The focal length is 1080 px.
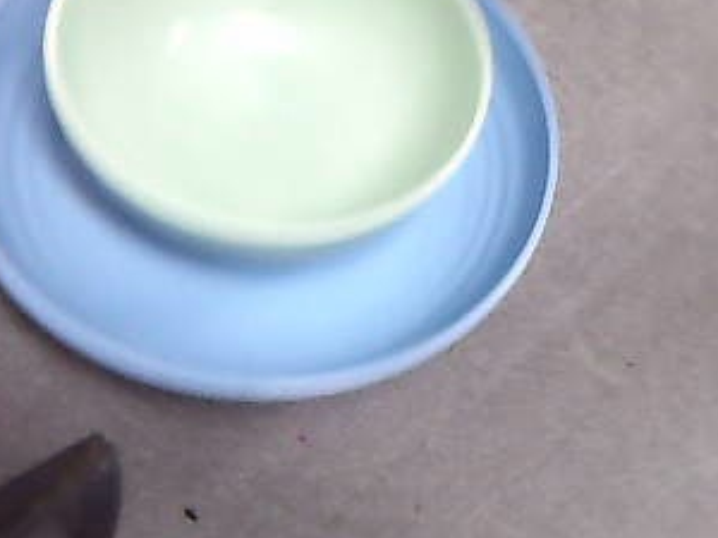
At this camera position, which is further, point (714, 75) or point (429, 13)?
point (714, 75)

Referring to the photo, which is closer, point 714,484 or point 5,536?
point 5,536

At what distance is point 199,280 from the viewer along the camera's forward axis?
0.405m

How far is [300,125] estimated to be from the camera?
442 millimetres

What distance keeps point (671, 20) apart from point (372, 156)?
0.613 ft

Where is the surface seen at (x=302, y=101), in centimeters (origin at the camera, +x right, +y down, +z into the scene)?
(-2.3, -6.8, 44.8)

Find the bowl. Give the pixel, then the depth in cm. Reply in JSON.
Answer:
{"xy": [266, 58], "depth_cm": 45.1}

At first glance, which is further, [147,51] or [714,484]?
[147,51]

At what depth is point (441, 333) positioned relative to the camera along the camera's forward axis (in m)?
0.393

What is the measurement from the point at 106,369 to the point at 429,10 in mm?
184

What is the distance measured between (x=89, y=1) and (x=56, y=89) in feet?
0.142

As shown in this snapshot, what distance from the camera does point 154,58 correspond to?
431mm

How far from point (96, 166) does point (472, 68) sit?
0.142 meters

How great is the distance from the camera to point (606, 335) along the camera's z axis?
1.376 feet

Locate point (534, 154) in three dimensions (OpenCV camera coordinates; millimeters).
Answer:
(71, -47, 436)

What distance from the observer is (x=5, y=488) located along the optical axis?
0.114 metres

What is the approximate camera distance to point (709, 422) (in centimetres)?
40.3

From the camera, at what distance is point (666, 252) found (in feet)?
1.452
